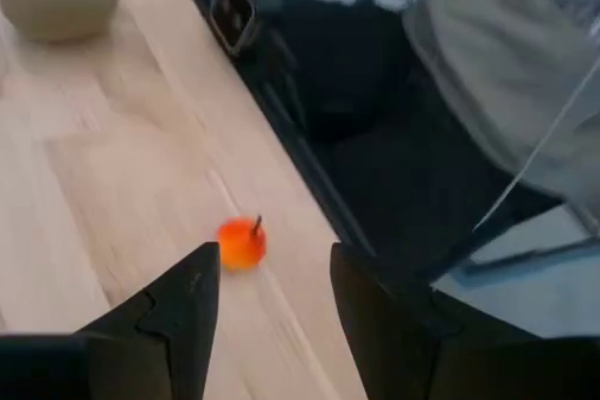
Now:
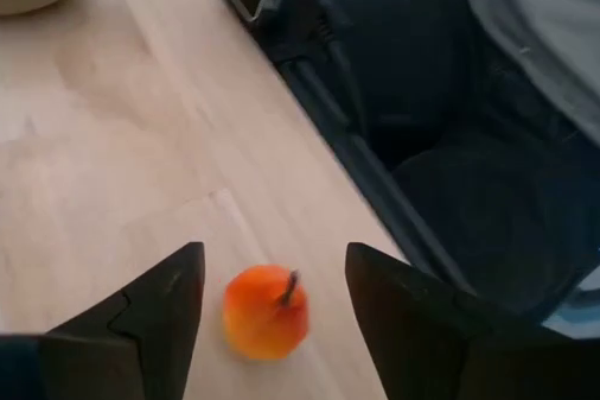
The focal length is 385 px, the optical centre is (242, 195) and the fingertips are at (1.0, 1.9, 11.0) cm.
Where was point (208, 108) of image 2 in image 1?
[201, 115]
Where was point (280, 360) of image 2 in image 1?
[249, 271]
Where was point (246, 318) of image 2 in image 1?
[232, 245]
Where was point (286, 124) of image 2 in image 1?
[255, 129]
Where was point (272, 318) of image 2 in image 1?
[245, 244]
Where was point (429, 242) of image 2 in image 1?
[346, 216]
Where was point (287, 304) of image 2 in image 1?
[255, 234]
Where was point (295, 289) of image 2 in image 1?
[259, 226]
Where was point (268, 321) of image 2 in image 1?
[242, 246]
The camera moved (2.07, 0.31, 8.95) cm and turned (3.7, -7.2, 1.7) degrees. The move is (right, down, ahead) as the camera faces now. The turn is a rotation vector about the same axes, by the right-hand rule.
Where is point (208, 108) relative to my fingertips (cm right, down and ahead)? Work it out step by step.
Same point in image 1: (201, 115)
Lens distortion: small
Corrected for the turn = (201, 115) rotated by (-3.7, 7.2, -1.7) degrees = (248, 142)
Parallax in x = 248 - 208 = 40 px
Pixels from centre = 248 - 242 = 6 px
Depth = (focal length * move right - pixels from centre * move ahead) / parallax = (385 * 2.07 - 6 * 8.95) / 40 = (796.95 - 53.7) / 40 = 743.25 / 40 = 18.6 cm
Right of the camera = (x - centre x) * depth / focal length = (208 - 242) * 18.6 / 385 = -1.6 cm
Down from the camera = (y - centre y) * depth / focal length = (108 - 195) * 18.6 / 385 = -4.2 cm
Offset = (right, down, depth) - fingertips = (-1.6, -4.2, 18.6) - (1.0, 1.9, 11.0) = (-2.6, -6.1, 7.6) cm
Between the fingers? no
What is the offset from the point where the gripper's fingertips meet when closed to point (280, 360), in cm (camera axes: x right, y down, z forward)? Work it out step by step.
Same point in image 1: (249, 271)
Lens distortion: small
Corrected for the turn = (249, 271) rotated by (-3.7, 7.2, -1.7) degrees = (301, 297)
Parallax in y = 297 - 360 = -63 px
Pixels from centre = 297 - 195 = 102 px
Depth = (focal length * move down - pixels from centre * move ahead) / parallax = (385 * 0.31 - 102 * 8.95) / (-63) = (119.35 - 912.9) / (-63) = -793.55 / (-63) = 12.6 cm
Right of the camera = (x - centre x) * depth / focal length = (280 - 242) * 12.6 / 385 = 1.2 cm
Down from the camera = (y - centre y) * depth / focal length = (360 - 195) * 12.6 / 385 = 5.4 cm
Offset = (right, down, depth) - fingertips = (1.2, 5.4, 12.6) - (1.0, 1.9, 11.0) = (0.2, 3.5, 1.6) cm
Between the fingers? no
